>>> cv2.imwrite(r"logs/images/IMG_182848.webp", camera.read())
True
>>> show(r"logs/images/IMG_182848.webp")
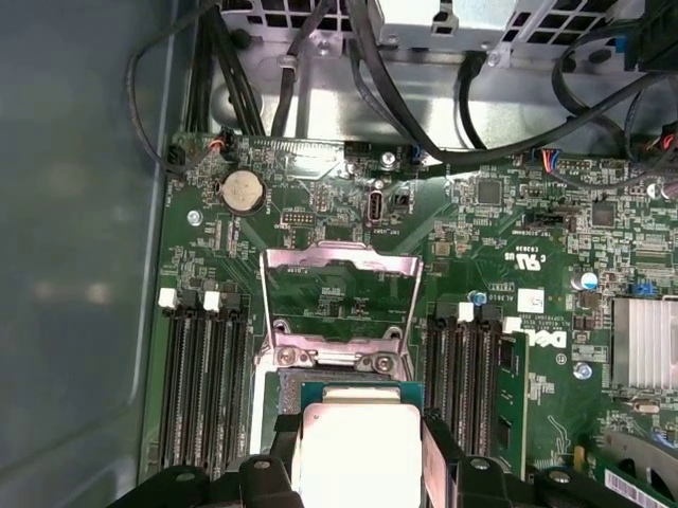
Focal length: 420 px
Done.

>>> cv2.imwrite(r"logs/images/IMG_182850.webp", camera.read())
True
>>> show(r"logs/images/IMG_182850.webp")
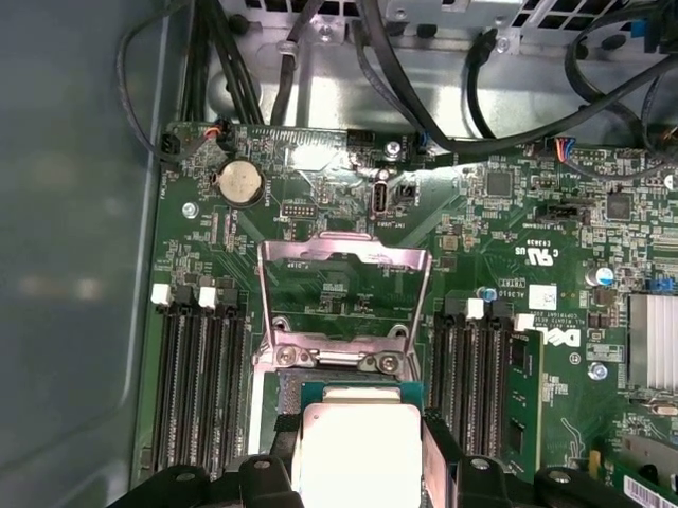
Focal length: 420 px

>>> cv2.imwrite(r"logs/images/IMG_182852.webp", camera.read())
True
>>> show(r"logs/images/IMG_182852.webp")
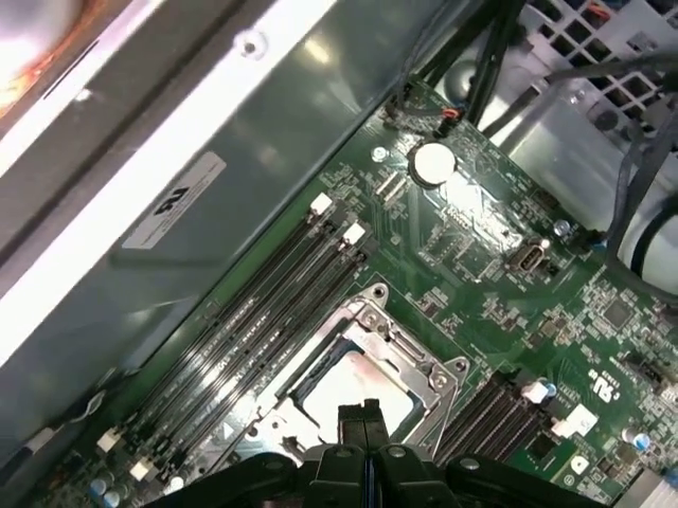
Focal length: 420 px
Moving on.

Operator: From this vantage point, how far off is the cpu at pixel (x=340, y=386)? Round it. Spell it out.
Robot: twenty centimetres
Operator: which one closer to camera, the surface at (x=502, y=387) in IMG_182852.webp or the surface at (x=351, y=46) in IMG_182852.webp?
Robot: the surface at (x=351, y=46) in IMG_182852.webp
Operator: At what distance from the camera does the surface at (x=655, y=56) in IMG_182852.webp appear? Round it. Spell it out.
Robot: eighteen centimetres
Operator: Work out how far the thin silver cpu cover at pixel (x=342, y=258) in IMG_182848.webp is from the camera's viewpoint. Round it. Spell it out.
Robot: twenty-one centimetres
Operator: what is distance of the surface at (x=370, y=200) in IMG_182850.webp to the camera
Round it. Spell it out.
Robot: twenty centimetres
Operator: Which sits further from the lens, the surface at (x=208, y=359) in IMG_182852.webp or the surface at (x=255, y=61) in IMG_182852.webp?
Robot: the surface at (x=208, y=359) in IMG_182852.webp
